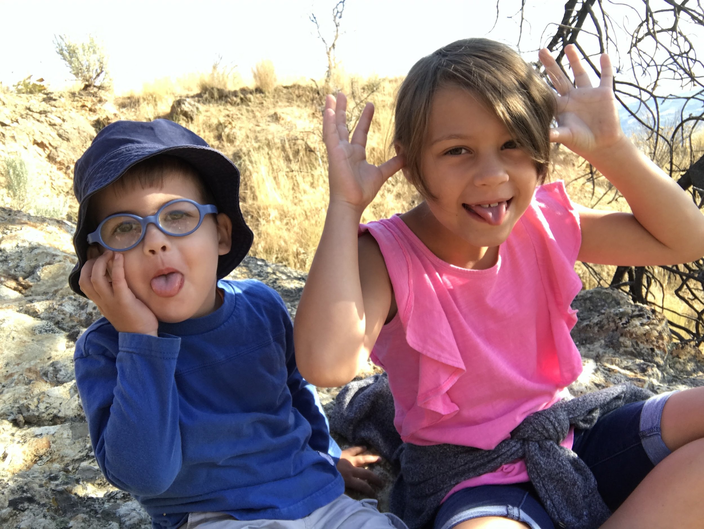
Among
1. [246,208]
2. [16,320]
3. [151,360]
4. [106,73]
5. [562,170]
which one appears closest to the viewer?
[151,360]

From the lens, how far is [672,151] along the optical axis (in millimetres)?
2891

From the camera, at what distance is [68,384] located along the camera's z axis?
202 cm

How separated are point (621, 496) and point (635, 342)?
118 cm

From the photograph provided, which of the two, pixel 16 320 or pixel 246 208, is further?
pixel 246 208

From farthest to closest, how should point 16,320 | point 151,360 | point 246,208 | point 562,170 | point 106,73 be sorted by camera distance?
point 106,73 > point 246,208 > point 562,170 > point 16,320 > point 151,360

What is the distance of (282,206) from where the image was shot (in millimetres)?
6488

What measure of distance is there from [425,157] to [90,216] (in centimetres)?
83

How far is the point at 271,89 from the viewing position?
10.7 meters

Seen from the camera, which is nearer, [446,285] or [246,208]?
[446,285]

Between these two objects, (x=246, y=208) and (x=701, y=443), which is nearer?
(x=701, y=443)

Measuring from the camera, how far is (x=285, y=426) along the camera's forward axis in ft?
4.84

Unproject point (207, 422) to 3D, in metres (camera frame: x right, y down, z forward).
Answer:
(-0.34, 0.37, 1.31)

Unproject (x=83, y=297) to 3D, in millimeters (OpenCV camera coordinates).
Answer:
(-1184, 147, 2438)

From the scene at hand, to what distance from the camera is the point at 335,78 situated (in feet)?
33.9

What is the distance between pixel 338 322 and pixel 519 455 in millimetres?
650

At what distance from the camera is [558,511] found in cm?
141

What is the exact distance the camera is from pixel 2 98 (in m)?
6.33

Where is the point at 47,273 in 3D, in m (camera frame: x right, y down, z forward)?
(-1.45, 0.04, 2.63)

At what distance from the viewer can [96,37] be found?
38.3 feet

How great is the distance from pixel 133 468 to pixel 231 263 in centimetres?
64

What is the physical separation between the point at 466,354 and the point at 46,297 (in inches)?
76.5

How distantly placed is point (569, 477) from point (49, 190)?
5.94m
